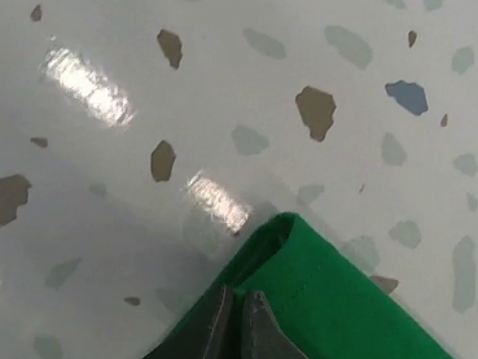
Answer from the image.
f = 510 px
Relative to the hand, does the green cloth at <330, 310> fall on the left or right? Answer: Right.
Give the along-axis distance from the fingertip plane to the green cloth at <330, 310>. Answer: 25 millimetres.
